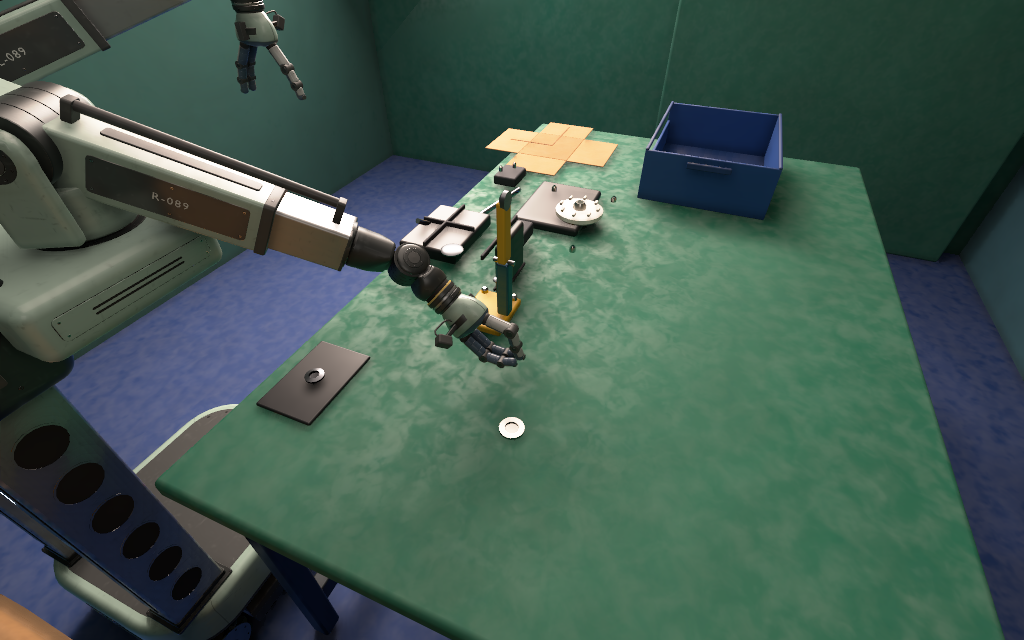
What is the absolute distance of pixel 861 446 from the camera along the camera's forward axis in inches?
31.57

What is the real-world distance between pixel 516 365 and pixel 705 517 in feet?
1.229

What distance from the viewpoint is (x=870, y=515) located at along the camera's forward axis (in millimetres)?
711

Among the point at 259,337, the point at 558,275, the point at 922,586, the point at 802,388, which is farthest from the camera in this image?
the point at 259,337

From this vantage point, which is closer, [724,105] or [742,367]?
[742,367]

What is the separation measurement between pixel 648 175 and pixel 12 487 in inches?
58.34

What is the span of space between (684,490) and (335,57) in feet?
10.142

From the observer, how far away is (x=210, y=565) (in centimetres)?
105.7

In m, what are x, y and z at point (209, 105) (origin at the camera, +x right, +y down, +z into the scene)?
(-1.398, -0.991, 2.245)

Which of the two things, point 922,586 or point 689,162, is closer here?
point 922,586

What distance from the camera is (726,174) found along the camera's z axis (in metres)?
1.331

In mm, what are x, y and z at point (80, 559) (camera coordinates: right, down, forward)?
(-1005, 558, 1131)

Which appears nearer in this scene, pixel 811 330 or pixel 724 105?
pixel 811 330

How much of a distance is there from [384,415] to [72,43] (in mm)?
804

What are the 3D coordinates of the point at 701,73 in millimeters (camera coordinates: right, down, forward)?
(948, -1233, 2430)

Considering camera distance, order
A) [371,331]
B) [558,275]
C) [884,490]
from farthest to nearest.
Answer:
[558,275] > [371,331] > [884,490]

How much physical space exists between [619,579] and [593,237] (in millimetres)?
876

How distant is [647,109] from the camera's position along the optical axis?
2.759 meters

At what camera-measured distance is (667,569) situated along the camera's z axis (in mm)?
653

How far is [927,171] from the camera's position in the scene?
2313mm

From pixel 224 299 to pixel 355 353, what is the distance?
1.716 metres

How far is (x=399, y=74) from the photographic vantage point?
3.223 meters

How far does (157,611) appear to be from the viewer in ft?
3.221
